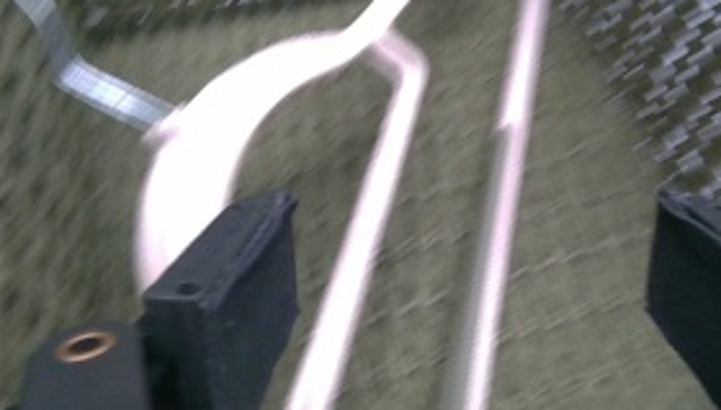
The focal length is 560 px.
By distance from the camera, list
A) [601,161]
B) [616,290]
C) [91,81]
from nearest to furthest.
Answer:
[616,290]
[601,161]
[91,81]

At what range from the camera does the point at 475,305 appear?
224mm

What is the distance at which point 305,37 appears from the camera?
295 mm

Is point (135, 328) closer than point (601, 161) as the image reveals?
Yes

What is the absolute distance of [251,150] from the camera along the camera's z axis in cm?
26.4

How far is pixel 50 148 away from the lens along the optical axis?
21.8 centimetres

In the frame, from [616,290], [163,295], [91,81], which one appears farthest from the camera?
[91,81]

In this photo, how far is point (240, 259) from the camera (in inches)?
3.15

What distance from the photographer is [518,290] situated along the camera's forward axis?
229 millimetres

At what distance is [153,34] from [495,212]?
19.8cm

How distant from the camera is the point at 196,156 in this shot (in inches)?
6.75

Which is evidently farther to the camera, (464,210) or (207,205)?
(464,210)

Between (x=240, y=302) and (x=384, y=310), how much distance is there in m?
0.154

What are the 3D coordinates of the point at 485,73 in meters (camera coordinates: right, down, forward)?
(0.065, -0.068, 0.282)

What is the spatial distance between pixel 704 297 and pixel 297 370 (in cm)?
16.3

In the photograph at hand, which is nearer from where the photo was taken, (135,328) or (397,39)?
(135,328)

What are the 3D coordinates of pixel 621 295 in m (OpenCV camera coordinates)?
(0.110, 0.038, 0.226)

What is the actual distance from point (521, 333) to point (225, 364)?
17.2 cm

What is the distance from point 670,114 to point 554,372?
12.9cm

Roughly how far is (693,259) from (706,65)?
170 mm

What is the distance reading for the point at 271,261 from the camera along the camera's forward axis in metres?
0.089

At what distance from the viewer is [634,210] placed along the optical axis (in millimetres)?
245

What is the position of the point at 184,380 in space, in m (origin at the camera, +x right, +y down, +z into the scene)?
(-0.022, 0.022, 0.072)
